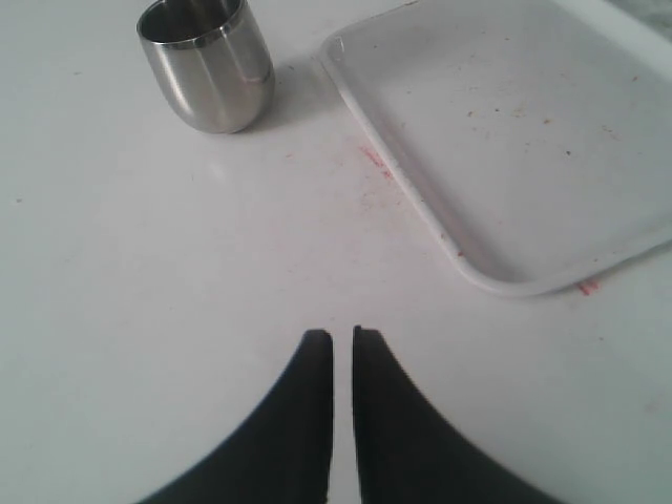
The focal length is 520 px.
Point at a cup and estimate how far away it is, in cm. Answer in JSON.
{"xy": [208, 65], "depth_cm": 42.9}
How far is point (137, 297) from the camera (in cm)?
37.5
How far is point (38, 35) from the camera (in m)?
0.702
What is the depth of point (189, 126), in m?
0.504
